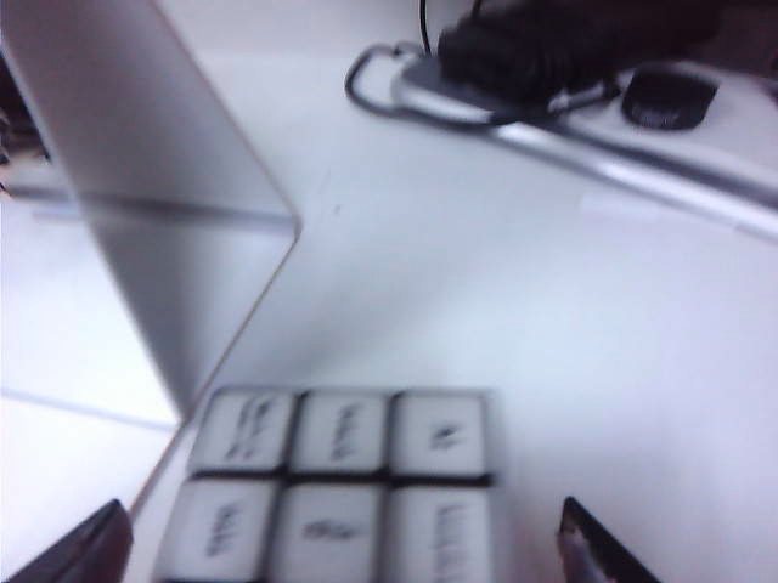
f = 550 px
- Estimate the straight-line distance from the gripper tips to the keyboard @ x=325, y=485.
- 0.2 in.
